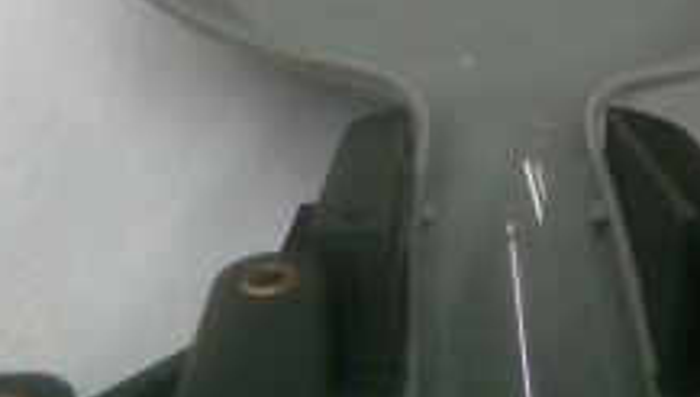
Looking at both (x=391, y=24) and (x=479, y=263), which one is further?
(x=391, y=24)

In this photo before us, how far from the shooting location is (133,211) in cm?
14.9

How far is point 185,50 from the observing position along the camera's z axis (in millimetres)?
165

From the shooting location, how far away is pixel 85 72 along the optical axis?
16.3 cm

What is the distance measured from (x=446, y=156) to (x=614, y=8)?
80mm

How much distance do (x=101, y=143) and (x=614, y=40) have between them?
11.4 centimetres

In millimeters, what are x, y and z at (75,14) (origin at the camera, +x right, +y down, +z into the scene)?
(-64, -44, 170)

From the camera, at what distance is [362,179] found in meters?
0.085

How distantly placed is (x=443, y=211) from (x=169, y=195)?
0.240 feet

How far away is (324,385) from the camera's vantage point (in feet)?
0.196

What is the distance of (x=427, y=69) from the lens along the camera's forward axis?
0.145m

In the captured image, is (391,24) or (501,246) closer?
(501,246)

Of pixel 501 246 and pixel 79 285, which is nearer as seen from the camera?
pixel 501 246

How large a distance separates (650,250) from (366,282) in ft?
0.109

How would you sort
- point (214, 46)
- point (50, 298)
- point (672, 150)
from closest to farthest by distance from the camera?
point (672, 150), point (50, 298), point (214, 46)

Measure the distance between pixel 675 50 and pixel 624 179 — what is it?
0.210ft

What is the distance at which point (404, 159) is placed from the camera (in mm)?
92

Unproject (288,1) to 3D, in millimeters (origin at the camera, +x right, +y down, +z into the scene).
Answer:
(-14, -46, 160)

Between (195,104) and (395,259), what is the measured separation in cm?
9.2

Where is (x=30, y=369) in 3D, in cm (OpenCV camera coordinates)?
(-5.7, 3.0, 13.8)

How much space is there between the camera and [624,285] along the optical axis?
0.270 ft

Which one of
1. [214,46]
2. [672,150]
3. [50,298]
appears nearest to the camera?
[672,150]

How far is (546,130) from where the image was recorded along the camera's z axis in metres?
0.105
